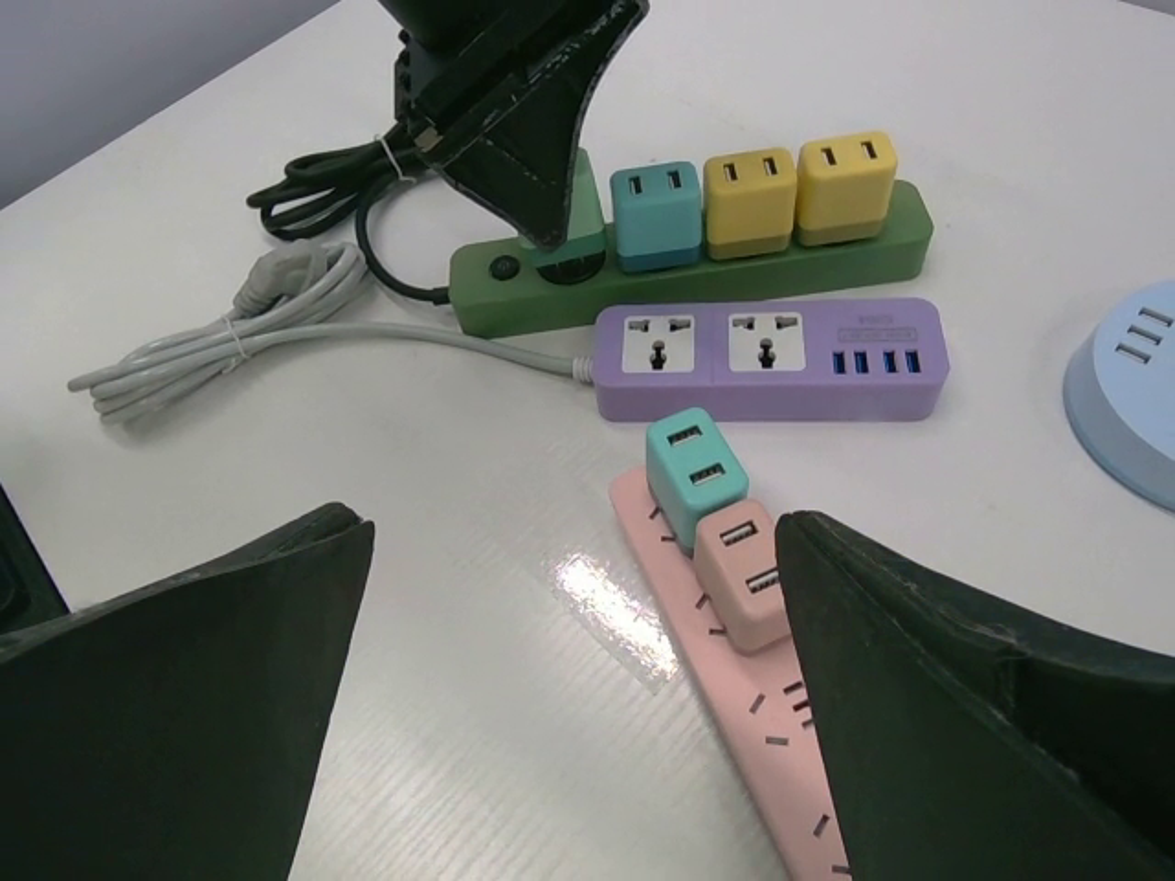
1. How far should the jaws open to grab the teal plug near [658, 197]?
0.040 metres or so.
